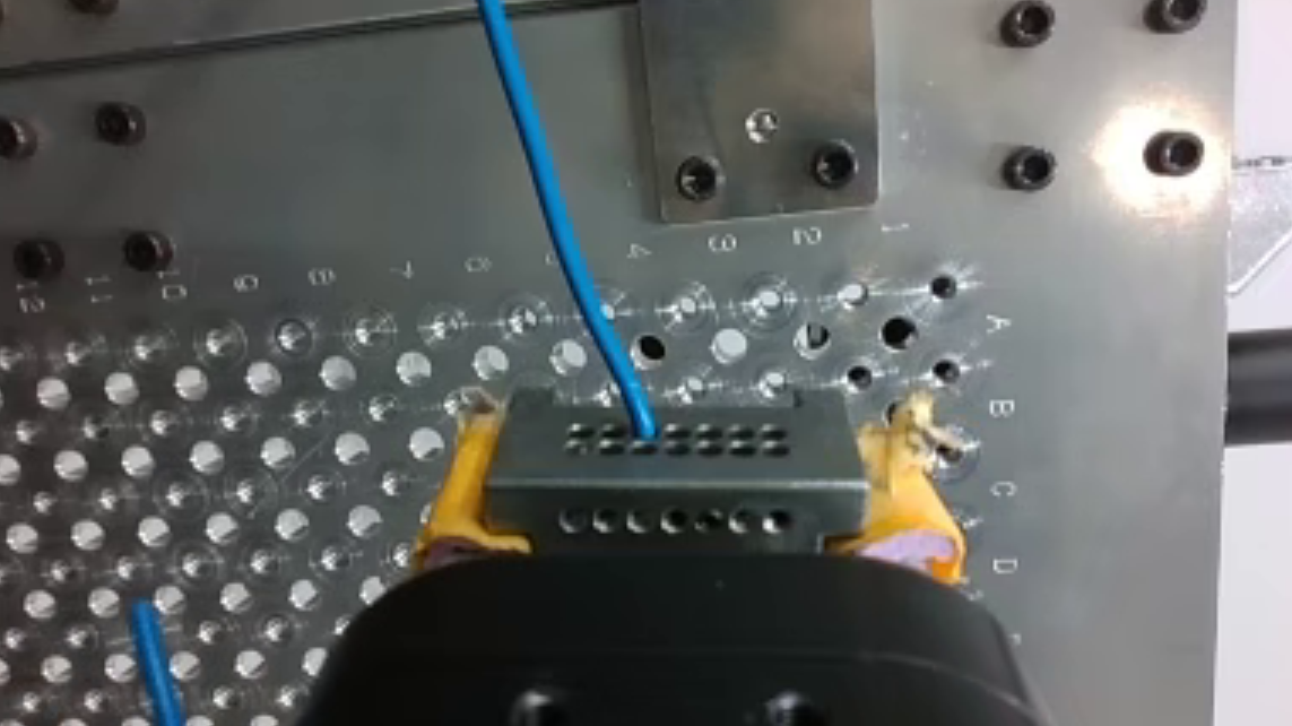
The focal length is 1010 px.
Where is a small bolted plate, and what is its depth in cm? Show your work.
Position in the image: (757, 35)
Edge pixels: (652, 99), (872, 87)
Span in pixels = √((872 − 652)² + (99 − 87)²) = 220 px
Real span ≈ 4.9 cm
Distance = focal length × real span / span in pixels = 1010 × 4.9 / 220 = 22.5 cm
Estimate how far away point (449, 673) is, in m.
0.077
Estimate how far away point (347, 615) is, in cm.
27.9
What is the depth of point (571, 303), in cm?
24.9
